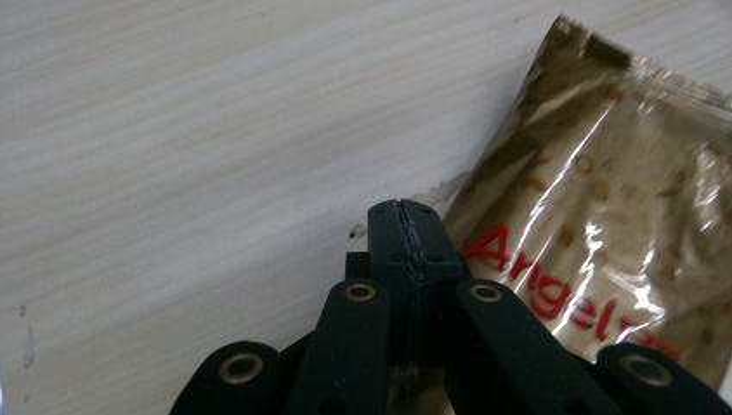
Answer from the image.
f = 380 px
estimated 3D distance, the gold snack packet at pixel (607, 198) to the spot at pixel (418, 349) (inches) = 3.3
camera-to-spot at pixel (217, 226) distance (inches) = 5.5
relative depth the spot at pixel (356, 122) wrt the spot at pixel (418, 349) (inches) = 2.9
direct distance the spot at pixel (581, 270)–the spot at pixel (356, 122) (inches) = 3.8
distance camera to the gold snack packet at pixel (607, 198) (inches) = 4.7
